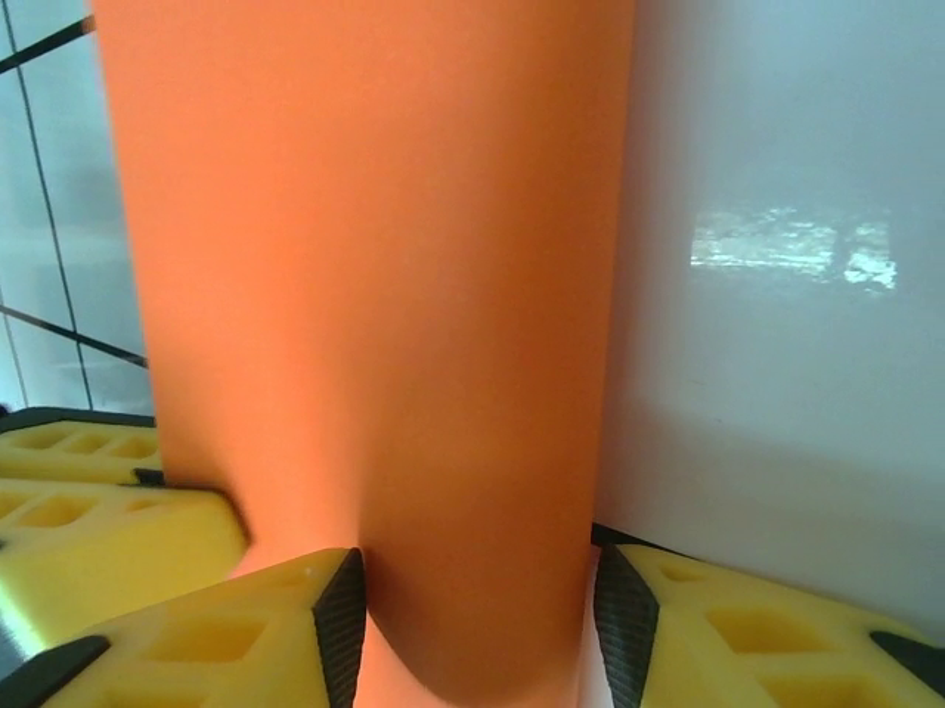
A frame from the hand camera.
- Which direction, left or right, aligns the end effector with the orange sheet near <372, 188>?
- left
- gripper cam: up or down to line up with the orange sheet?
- up
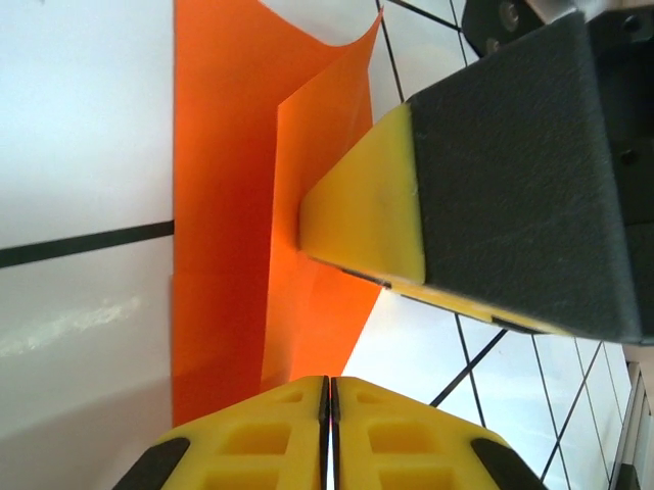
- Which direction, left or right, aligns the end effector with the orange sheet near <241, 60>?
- left
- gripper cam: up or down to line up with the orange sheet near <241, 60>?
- up
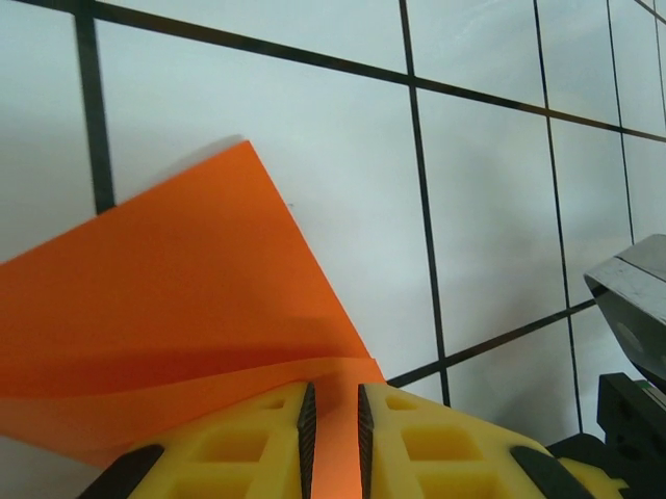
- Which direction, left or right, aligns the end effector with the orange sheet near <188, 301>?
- left
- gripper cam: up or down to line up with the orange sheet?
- up
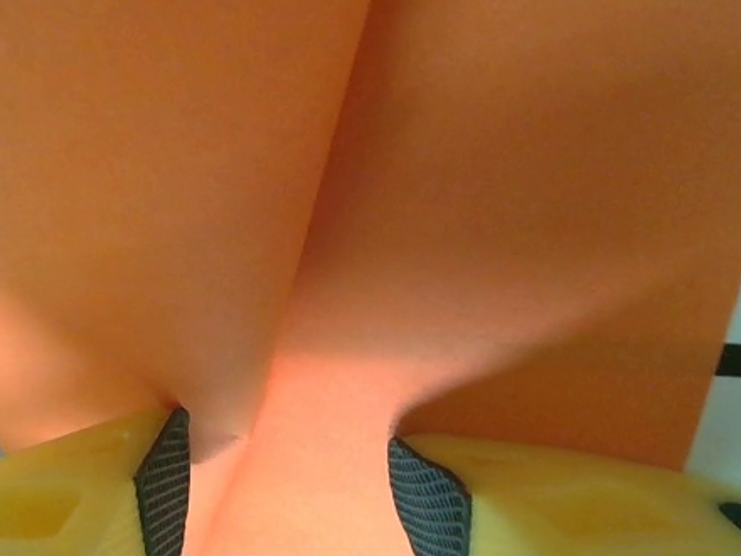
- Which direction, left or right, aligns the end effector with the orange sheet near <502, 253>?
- right
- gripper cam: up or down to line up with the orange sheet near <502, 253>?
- up
